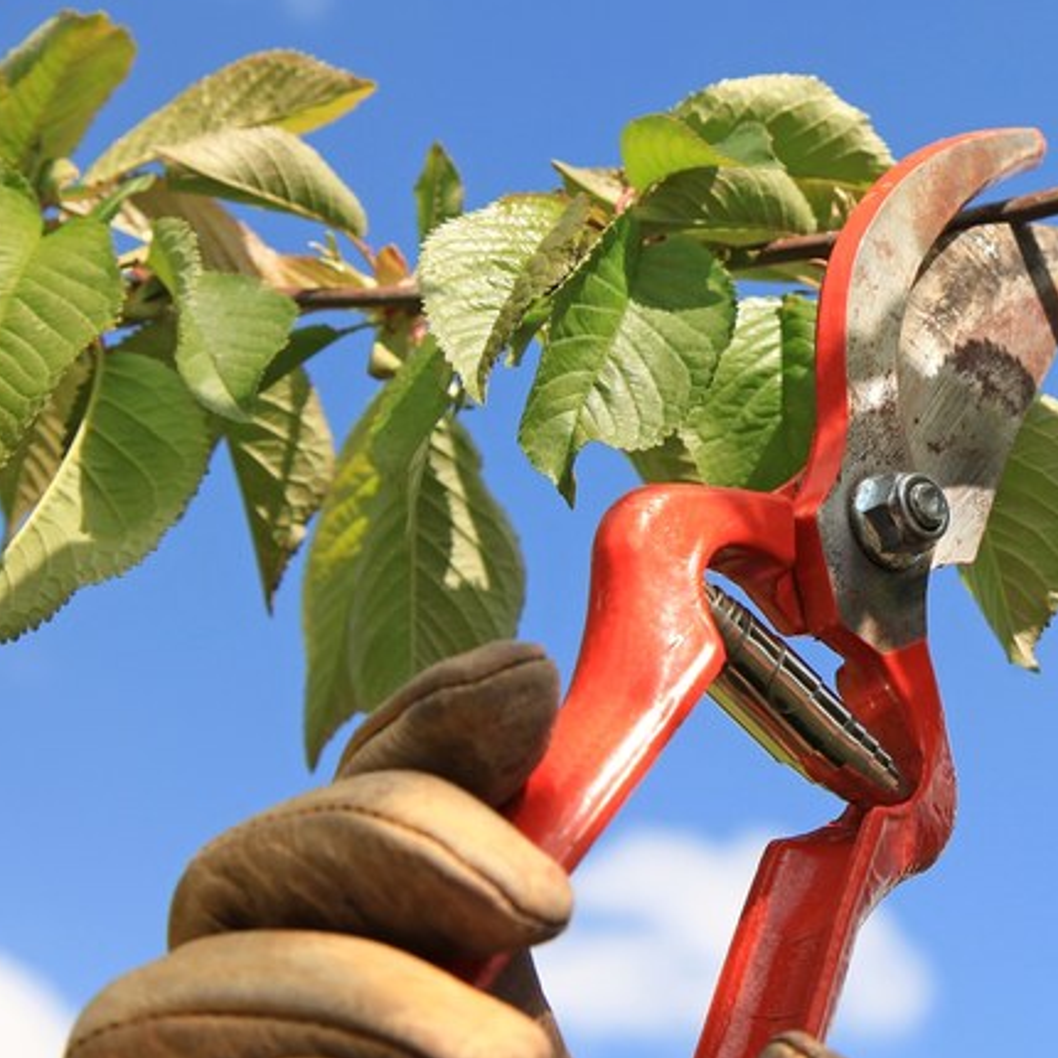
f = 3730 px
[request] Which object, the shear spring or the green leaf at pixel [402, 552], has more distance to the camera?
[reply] It's the green leaf.
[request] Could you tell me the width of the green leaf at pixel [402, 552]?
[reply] Looks like 43 millimeters.
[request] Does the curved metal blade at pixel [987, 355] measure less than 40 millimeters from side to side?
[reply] Yes
